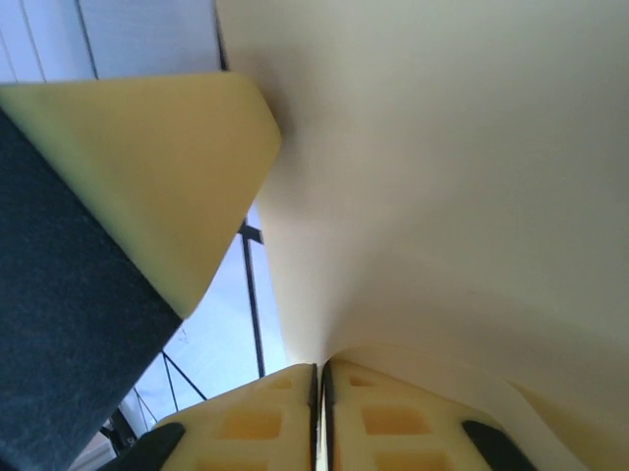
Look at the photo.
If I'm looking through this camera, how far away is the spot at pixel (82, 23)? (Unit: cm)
Roughly 15.0 centimetres.
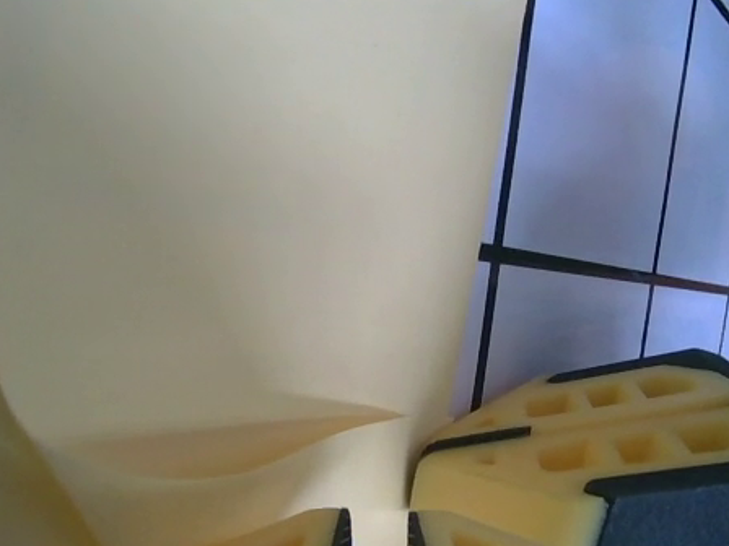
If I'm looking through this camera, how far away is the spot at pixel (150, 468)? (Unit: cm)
Roughly 8.6 centimetres.
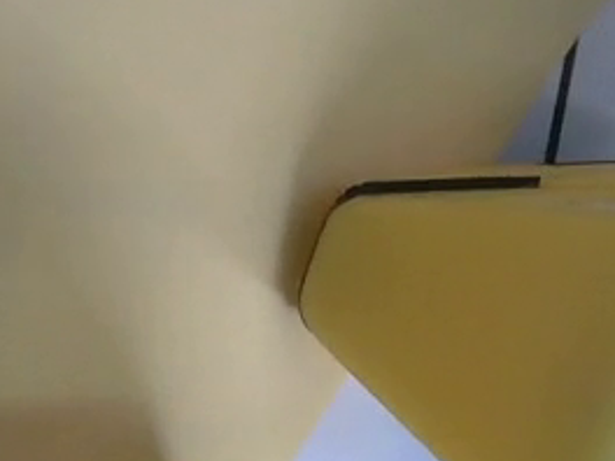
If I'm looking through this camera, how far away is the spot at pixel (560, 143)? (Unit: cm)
Roughly 15.6 centimetres.
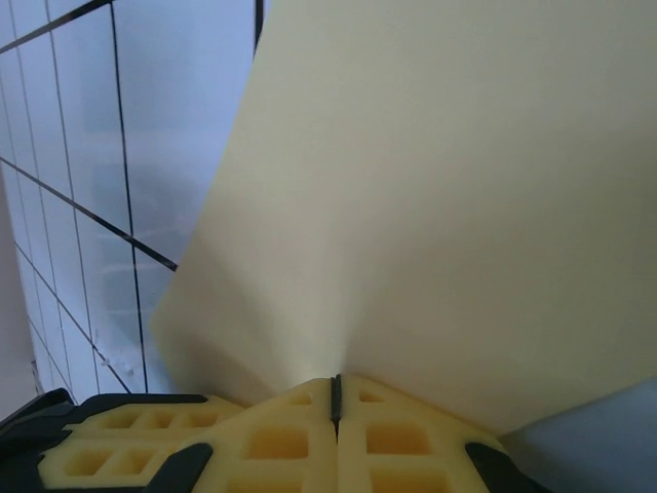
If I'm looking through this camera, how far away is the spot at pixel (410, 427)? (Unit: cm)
Roughly 7.0 centimetres.
